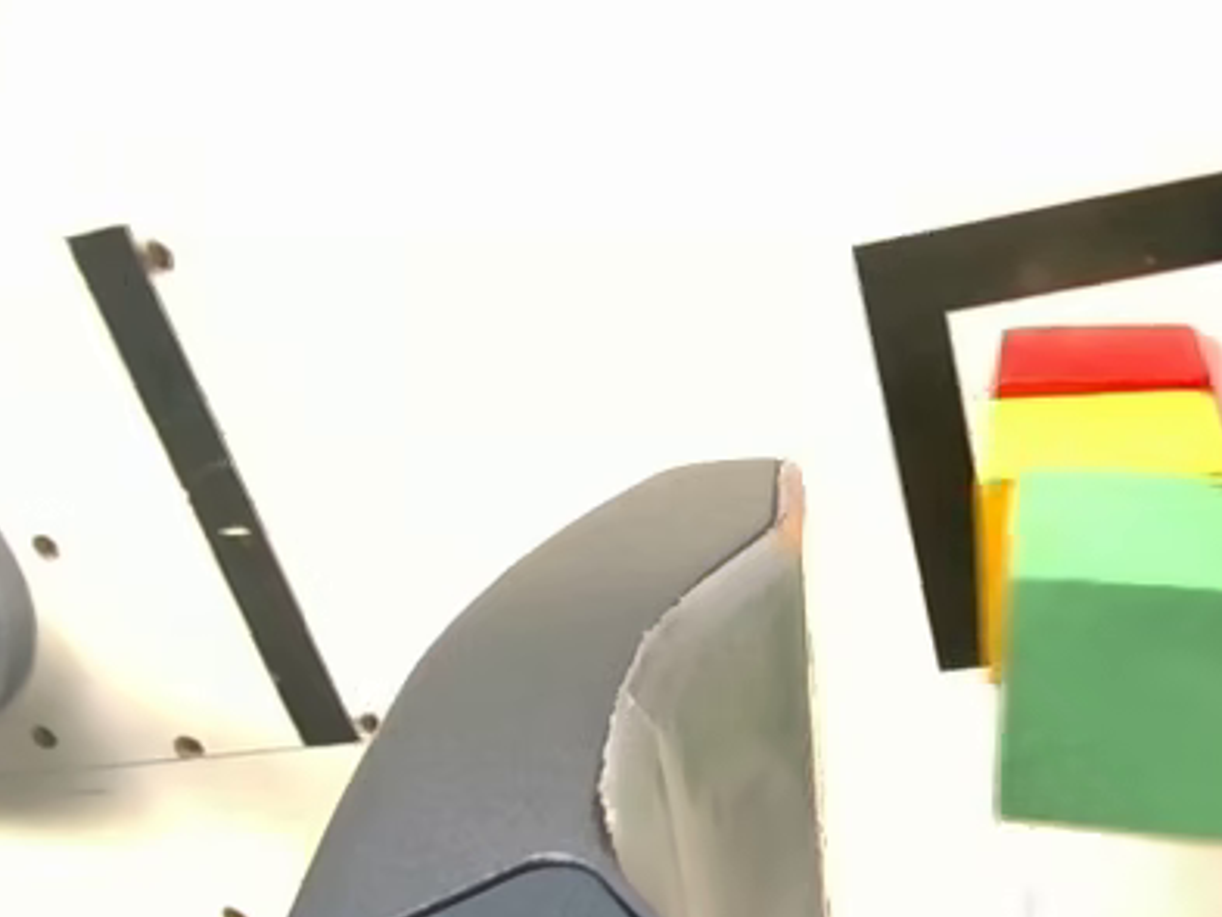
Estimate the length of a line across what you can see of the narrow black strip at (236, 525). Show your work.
True size ≈ 14.9 cm
Edges: (99, 232), (339, 744)
Size in pixels = √((339 - 99)² + (744 - 232)²) = 565 px
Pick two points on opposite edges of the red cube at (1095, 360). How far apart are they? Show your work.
True size ≈ 4.0 cm
Edges: (999, 362), (1207, 358)
Size in pixels = √((1207 - 999)² + (362 - 358)²) = 208 px
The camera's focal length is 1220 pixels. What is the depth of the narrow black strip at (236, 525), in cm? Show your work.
Distance from the camera = focal length · true size / size in pixels = 1220 · 14.9 / 565 = 32.2 cm
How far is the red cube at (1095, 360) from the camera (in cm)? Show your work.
Distance from the camera = focal length · true size / size in pixels = 1220 · 4.0 / 208 = 23.5 cm
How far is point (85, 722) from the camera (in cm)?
36.8
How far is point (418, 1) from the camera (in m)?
0.256
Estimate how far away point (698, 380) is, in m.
0.281
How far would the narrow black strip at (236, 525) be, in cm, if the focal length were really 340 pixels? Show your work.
Distance from the camera = focal length · true size / size in pixels = 340 · 14.9 / 565 = 9.0 cm
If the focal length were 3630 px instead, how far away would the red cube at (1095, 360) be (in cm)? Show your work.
Distance from the camera = focal length · true size / size in pixels = 3630 · 4.0 / 208 = 69.8 cm
